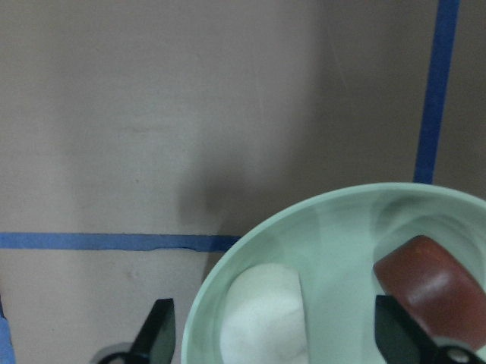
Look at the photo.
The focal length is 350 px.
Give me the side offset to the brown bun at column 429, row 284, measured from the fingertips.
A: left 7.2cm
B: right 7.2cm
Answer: B
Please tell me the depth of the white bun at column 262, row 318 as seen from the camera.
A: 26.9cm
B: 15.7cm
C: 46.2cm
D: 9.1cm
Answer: B
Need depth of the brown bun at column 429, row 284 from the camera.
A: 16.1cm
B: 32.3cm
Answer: A
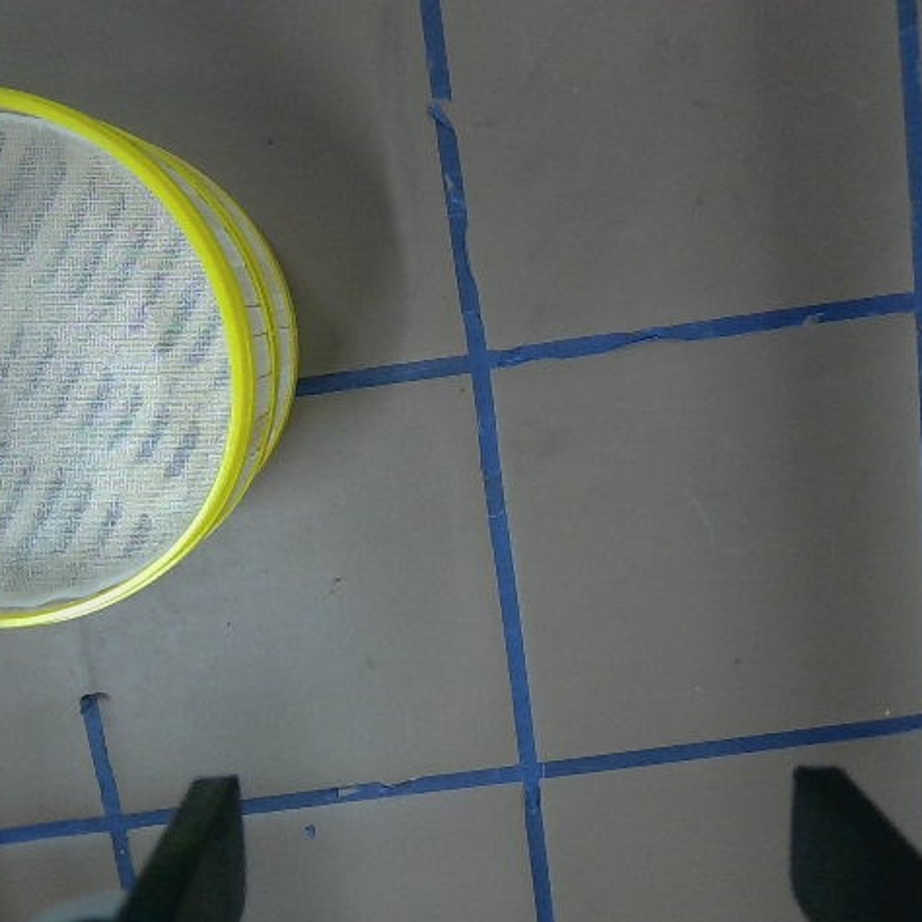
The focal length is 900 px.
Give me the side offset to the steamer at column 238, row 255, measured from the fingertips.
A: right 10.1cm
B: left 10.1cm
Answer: B
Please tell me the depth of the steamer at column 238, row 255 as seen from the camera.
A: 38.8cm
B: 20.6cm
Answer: A
